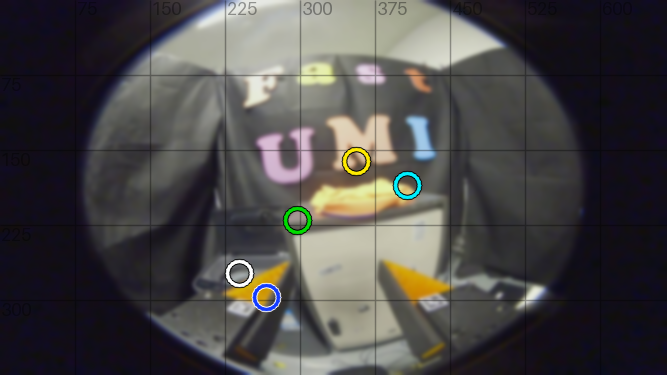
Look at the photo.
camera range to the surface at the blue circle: 8.2 centimeters
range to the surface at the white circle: 52.3 centimeters
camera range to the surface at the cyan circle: 82.8 centimeters
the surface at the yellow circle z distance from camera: 78.3 centimeters
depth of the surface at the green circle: 30.9 centimeters
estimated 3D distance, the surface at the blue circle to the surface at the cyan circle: 85.8 centimeters
